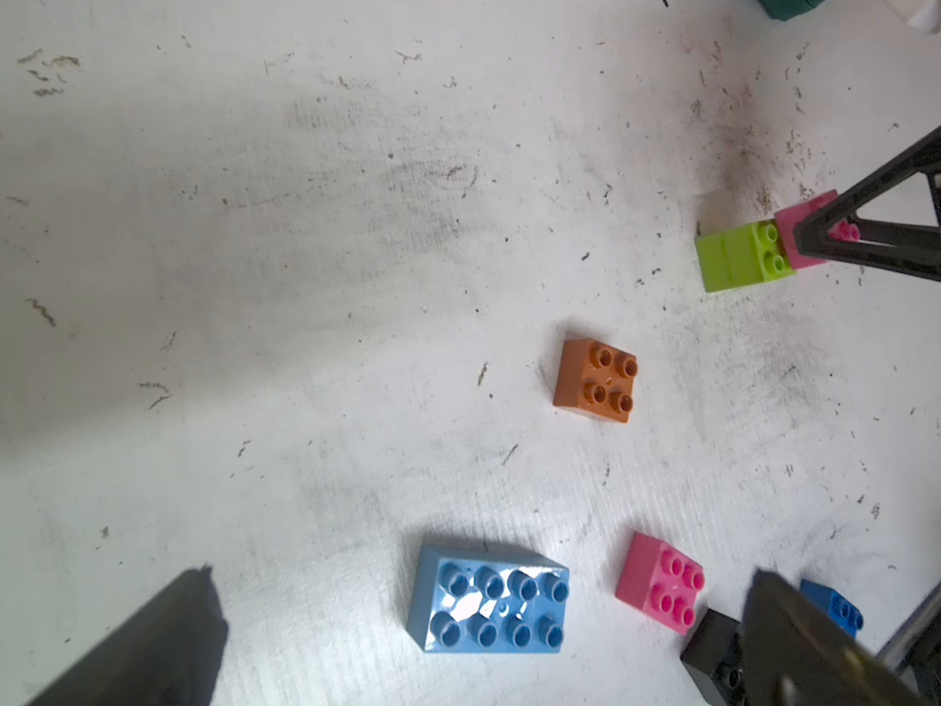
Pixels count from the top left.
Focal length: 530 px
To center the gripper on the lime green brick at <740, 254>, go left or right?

right

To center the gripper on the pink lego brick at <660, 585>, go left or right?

right

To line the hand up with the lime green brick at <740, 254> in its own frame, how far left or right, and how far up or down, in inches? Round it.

right by 6 inches, down by 1 inch

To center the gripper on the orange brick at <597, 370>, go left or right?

right

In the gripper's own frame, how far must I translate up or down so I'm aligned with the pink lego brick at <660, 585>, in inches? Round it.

down by 6 inches

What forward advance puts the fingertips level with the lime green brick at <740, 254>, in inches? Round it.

9 inches

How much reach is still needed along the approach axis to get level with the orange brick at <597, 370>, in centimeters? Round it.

15 centimeters

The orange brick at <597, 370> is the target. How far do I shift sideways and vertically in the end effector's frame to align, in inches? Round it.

right by 2 inches, down by 2 inches

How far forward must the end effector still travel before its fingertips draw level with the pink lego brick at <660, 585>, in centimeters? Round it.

11 centimeters

